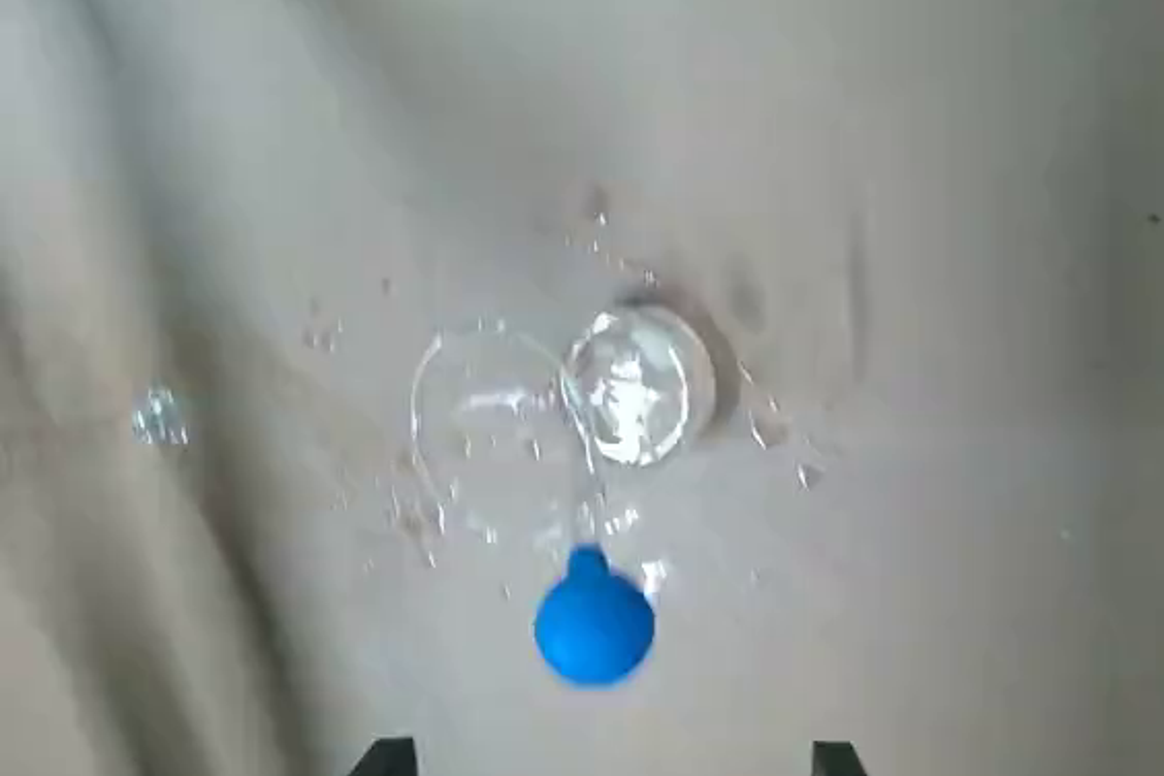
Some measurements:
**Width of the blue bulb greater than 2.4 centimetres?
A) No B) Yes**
B

